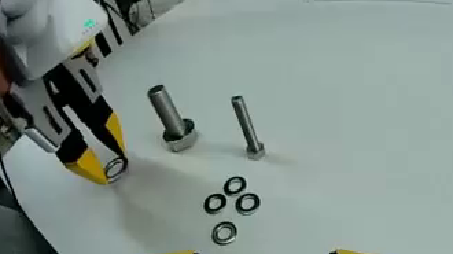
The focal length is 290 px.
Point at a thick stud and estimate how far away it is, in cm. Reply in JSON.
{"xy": [168, 116], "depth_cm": 27.1}
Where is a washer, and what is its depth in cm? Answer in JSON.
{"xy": [113, 166], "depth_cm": 30.2}
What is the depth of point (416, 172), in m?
0.192
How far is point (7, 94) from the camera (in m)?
0.166
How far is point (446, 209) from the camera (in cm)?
16.1
